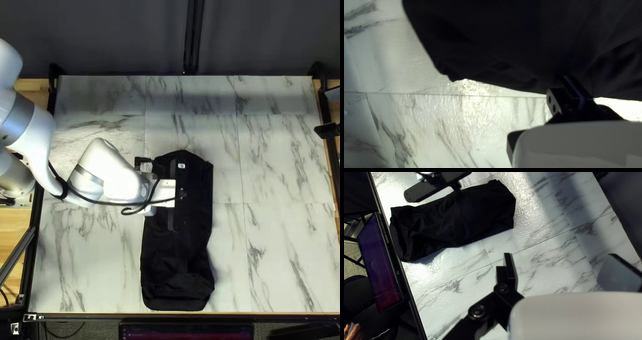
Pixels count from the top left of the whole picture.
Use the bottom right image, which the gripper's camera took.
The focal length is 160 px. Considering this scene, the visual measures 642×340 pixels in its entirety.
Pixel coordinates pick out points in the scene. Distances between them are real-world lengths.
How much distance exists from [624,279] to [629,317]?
7.0 centimetres

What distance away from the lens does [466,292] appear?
22.61 inches

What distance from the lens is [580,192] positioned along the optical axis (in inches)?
22.93

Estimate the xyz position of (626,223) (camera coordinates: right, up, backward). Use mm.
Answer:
(477, 115, -561)

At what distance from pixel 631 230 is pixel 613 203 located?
0.360 feet

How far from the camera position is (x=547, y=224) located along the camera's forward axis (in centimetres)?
57.9

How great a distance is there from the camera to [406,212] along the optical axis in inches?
22.45

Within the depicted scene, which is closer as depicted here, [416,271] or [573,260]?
[573,260]

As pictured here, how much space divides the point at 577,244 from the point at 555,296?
55.8cm

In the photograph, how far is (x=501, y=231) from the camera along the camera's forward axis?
586 millimetres

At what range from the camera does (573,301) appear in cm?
7.6

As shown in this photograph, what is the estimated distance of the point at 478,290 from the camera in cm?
57.2

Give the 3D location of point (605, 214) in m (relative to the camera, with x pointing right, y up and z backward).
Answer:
(0.405, 0.145, -0.565)

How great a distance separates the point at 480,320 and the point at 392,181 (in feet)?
2.454

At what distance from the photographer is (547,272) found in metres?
0.560

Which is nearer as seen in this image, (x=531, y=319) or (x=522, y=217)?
(x=531, y=319)

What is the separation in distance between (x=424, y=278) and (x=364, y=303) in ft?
1.524

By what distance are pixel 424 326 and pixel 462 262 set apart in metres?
0.255

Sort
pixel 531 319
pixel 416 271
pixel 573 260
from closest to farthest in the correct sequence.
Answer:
pixel 531 319 < pixel 573 260 < pixel 416 271

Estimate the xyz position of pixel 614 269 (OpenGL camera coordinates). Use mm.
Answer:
(102, -10, -132)

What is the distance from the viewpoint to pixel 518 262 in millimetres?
572

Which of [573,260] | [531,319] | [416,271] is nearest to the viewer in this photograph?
[531,319]
